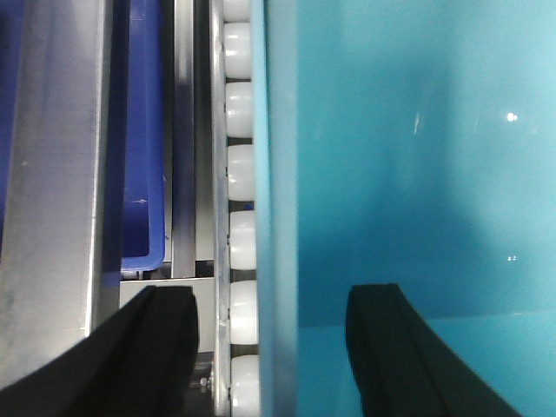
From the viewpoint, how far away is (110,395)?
0.073 m

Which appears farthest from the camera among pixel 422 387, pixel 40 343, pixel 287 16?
pixel 40 343

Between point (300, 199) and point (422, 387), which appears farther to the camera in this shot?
point (300, 199)

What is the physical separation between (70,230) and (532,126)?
224 millimetres

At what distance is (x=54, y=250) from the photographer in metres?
0.196

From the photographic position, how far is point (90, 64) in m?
0.214

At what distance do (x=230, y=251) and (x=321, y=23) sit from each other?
0.417 ft

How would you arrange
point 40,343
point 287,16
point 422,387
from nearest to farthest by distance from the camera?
1. point 422,387
2. point 287,16
3. point 40,343

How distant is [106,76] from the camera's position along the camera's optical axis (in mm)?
216

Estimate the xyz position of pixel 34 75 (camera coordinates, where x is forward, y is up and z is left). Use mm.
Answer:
(210, 55, 113)

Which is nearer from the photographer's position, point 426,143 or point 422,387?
point 422,387

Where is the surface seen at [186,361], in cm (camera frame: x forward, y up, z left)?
(9.8, -3.9, 1.9)

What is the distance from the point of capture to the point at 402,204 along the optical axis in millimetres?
215

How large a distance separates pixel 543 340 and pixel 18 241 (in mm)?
252

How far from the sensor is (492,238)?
0.695ft

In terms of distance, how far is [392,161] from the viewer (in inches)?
8.54

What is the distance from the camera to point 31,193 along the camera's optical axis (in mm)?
200

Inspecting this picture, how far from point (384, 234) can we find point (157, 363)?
156mm

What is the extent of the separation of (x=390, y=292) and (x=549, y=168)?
0.156 metres

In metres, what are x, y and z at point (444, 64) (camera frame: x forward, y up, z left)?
(0.216, 0.062, -0.088)

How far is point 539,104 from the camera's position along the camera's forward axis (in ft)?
0.689

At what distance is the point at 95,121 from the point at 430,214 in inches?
6.67
